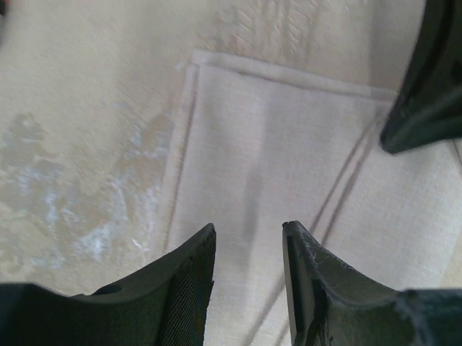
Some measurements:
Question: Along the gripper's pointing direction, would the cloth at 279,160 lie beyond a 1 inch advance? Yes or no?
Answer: Yes

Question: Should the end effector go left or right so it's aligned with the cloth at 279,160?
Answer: I'm going with right.

